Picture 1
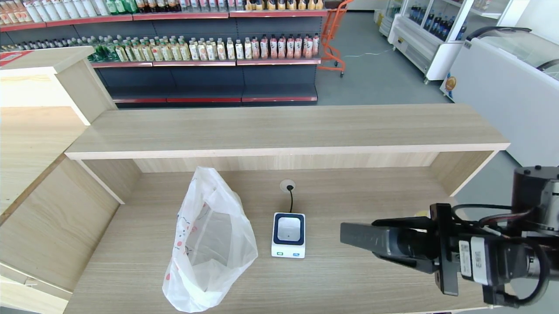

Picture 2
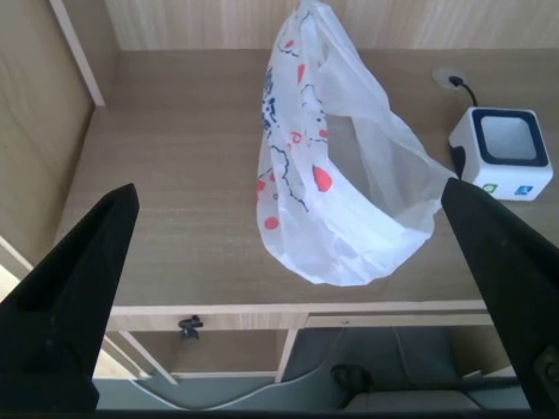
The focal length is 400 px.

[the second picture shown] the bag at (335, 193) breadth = 279 millimetres
